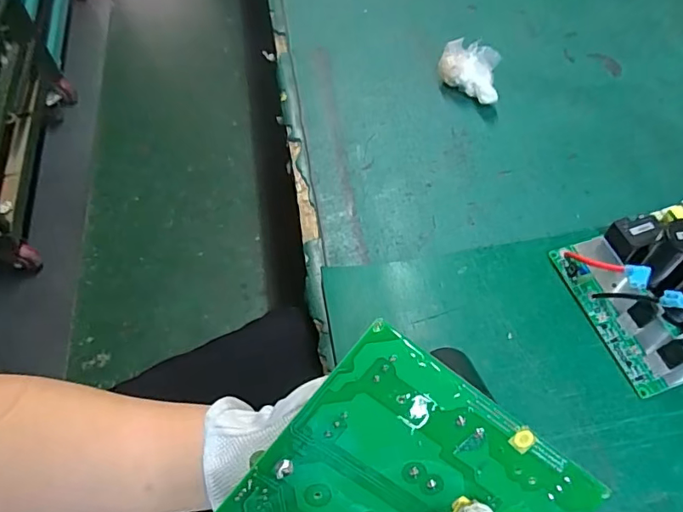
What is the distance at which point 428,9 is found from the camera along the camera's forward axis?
1.953 ft

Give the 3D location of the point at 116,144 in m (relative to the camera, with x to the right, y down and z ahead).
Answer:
(-0.642, -0.316, 1.544)

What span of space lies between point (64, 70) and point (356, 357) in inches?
70.78

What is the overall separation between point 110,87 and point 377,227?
5.234 feet

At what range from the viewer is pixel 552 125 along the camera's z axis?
1.554 feet

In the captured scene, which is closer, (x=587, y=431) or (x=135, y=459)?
(x=135, y=459)

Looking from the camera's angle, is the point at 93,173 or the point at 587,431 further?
the point at 93,173

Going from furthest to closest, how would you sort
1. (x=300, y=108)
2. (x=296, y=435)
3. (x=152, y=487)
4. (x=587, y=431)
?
(x=300, y=108), (x=587, y=431), (x=152, y=487), (x=296, y=435)

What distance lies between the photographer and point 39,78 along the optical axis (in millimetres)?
1512

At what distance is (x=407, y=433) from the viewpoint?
8.32 inches

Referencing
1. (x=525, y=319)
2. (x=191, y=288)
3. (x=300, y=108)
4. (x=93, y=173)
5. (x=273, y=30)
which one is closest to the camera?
(x=525, y=319)

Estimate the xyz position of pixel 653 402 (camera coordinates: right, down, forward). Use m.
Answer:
(0.202, 0.095, 0.316)

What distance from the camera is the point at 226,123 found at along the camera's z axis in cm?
159.9

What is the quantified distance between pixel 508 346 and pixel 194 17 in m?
1.880

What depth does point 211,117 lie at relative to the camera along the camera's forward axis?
162.1 centimetres

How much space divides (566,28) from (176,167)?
1.146m

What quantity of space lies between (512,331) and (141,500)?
251mm

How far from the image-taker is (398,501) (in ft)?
0.710

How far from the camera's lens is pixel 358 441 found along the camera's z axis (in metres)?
0.211

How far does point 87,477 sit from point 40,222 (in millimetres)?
1337

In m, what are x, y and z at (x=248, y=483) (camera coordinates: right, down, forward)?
(-0.039, 0.096, 0.214)

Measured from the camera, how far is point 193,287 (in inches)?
50.43

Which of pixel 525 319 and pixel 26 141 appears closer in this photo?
pixel 525 319
